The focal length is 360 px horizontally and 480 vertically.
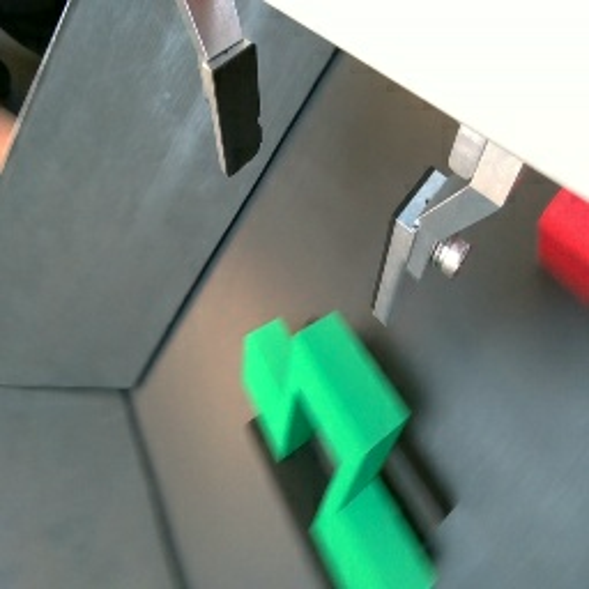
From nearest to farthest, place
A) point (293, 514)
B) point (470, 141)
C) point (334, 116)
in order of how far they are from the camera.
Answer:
1. point (470, 141)
2. point (293, 514)
3. point (334, 116)

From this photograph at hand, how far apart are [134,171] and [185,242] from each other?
2.83 inches

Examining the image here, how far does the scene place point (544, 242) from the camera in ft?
0.638

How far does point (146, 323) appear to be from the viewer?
395 millimetres

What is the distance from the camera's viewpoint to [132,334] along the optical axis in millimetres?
398

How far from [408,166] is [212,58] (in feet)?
0.620

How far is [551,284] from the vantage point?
21.7 centimetres

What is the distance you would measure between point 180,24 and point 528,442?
1.206 feet

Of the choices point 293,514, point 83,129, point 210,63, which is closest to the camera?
point 210,63

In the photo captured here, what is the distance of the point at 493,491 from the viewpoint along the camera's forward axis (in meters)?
0.217

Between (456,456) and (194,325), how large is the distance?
0.265m

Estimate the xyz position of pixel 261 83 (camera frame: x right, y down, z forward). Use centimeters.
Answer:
(-2.5, -14.9, 33.7)

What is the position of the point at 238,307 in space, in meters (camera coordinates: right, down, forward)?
(-0.049, 0.009, 0.354)

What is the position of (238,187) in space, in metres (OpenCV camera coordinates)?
(-0.050, -0.080, 0.360)

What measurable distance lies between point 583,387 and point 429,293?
95 millimetres

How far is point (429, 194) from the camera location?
0.365ft

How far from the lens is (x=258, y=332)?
0.269m

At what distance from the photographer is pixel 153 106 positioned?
1.130 feet

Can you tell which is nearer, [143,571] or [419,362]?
[419,362]

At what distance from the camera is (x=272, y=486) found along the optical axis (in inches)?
11.82

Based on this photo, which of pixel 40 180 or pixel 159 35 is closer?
pixel 159 35

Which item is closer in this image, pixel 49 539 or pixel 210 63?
pixel 210 63

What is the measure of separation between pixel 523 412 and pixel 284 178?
24.1cm
